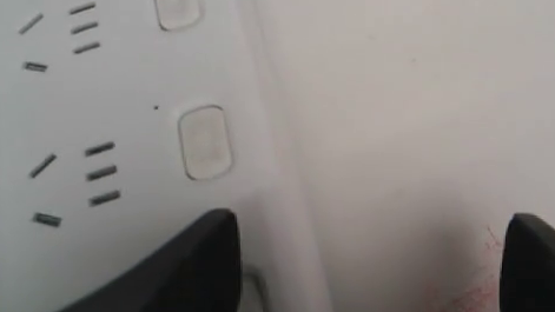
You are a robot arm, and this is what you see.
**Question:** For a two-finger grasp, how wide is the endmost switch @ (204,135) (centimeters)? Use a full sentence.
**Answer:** The width of the endmost switch @ (204,135) is 1.2 centimeters.

